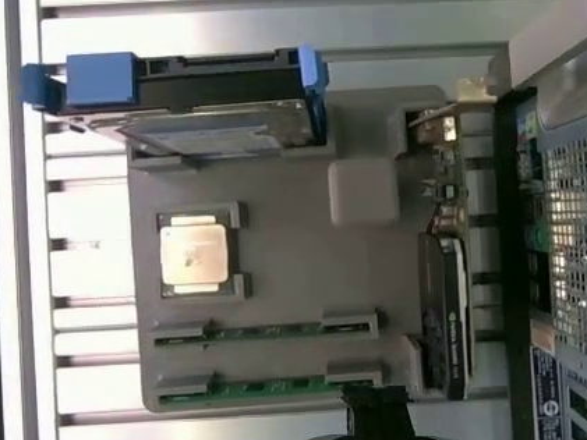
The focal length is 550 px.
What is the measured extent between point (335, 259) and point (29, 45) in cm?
25.7

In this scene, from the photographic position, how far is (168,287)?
0.367 m

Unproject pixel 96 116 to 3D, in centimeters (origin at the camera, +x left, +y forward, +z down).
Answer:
(8.0, 23.3, -4.3)

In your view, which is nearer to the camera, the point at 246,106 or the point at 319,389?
the point at 246,106

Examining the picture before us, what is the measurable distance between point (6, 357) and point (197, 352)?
0.133m

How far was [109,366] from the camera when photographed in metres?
0.389

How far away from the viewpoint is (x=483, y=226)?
1.209 feet

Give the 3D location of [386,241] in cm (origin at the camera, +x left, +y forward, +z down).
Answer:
(-6.3, 36.6, 1.4)

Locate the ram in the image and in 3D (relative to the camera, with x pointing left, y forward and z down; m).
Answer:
(264,386), at (0.018, 0.366, 0.109)

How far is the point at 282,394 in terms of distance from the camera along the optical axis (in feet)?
1.169

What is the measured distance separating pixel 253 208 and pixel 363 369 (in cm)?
12.8

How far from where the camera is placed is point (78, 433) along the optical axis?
391 millimetres

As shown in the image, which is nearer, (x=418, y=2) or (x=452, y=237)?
(x=452, y=237)

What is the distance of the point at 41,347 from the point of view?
392 mm

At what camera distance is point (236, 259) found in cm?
37.1

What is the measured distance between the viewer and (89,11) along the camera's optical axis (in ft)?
1.282

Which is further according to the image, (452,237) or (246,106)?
(452,237)

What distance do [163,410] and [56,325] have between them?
99mm

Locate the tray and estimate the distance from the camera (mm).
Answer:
(308, 258), 370 mm
